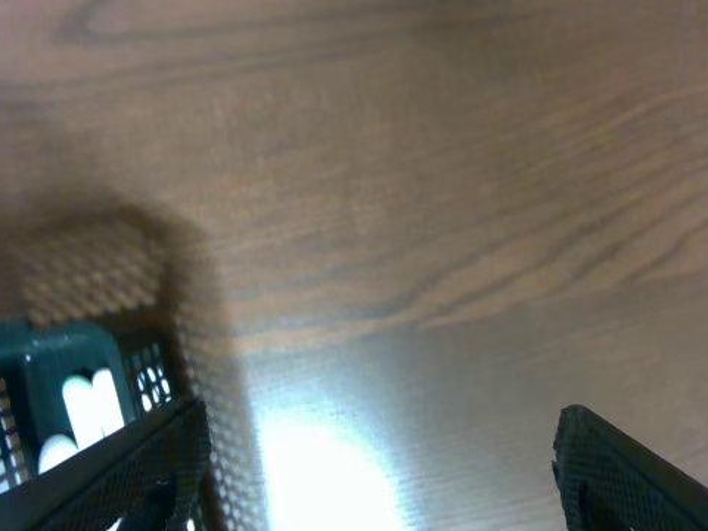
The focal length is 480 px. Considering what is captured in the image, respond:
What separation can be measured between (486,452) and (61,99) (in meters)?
0.380

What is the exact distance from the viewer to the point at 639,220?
0.315 m

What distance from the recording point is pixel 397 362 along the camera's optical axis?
329mm

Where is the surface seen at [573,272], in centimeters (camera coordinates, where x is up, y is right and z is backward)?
(-0.4, 15.0, -31.9)

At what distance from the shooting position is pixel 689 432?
1.046 ft

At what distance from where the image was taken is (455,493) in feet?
1.084

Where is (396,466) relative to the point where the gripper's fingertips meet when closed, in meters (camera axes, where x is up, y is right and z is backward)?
(-0.106, 0.025, -0.237)

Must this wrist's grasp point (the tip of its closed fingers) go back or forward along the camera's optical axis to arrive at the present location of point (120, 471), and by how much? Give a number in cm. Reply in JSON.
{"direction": "back", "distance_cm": 2.1}

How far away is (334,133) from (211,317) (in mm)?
152

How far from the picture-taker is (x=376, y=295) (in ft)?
1.075

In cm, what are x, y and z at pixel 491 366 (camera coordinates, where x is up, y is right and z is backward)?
(-6.9, 9.5, -32.5)

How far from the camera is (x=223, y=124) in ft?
1.079

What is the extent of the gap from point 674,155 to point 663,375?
5.94 inches

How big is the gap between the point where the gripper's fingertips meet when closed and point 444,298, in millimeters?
238

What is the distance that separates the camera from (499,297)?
323 millimetres

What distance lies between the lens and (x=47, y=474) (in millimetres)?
67

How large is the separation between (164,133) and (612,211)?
0.310 metres

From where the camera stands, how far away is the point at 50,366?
338 mm

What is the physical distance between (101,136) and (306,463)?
0.874 ft

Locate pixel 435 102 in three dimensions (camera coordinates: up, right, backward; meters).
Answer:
(0.110, 0.056, -0.320)

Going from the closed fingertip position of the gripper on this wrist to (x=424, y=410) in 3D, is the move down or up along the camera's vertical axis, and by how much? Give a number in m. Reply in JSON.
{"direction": "down", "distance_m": 0.066}

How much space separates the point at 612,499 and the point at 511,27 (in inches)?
12.50
